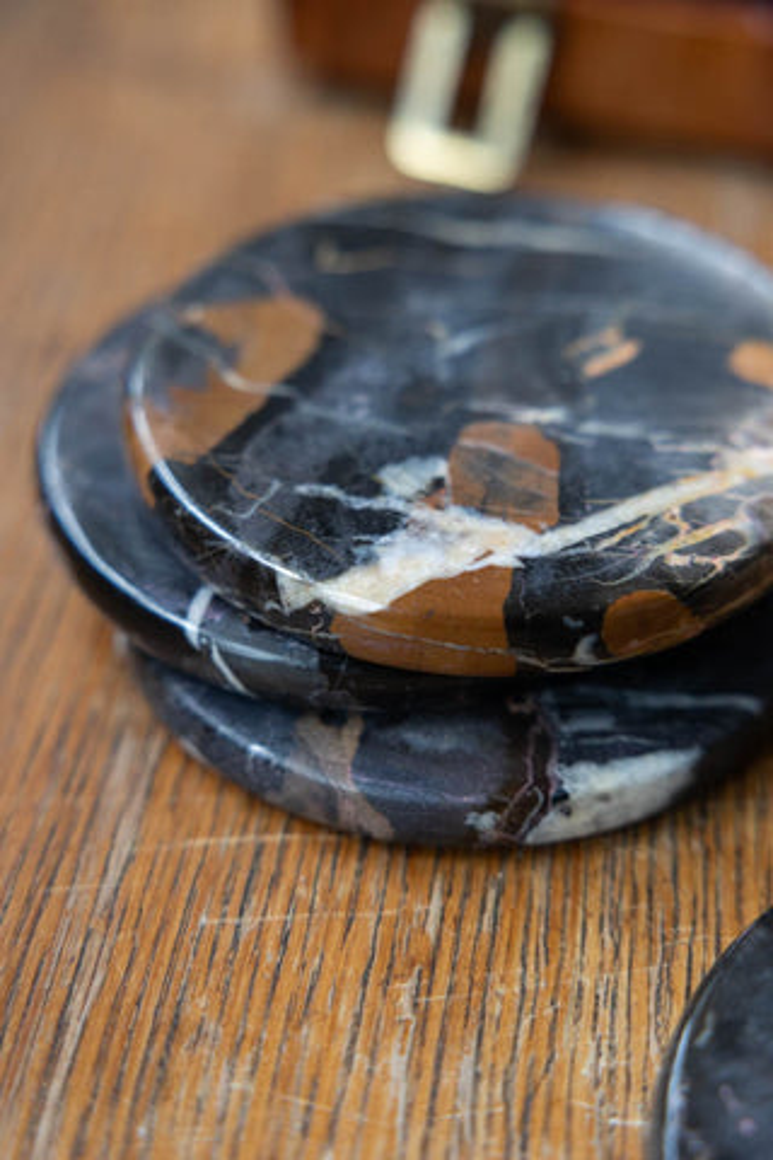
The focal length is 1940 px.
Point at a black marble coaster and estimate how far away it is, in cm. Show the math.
Pixel: (165, 578)
Endpoints: (44, 424), (373, 709)
Span in the image = √((373 − 44)² + (709 − 424)²) = 435 px
True span ≈ 6.2 cm
Distance = focal length × true span ÷ span in the image = 1940 × 6.2 ÷ 435 = 27.7 cm
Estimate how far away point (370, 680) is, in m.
0.262
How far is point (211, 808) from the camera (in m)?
0.282
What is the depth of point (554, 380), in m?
0.293
